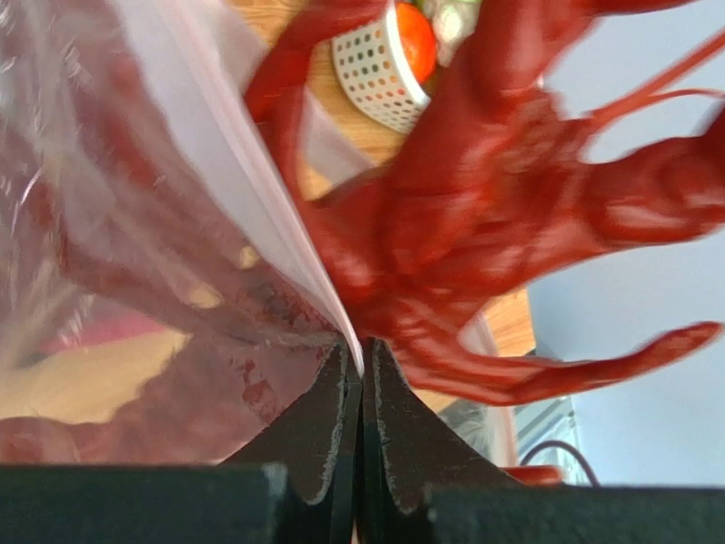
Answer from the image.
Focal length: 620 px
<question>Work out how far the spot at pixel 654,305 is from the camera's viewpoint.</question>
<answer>0.72 m.</answer>
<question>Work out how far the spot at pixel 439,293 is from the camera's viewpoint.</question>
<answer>0.15 m.</answer>
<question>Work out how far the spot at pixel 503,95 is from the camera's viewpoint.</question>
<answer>0.12 m.</answer>
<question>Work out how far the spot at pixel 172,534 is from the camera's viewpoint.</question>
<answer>0.03 m.</answer>
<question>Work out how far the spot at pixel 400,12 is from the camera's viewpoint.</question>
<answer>0.48 m.</answer>
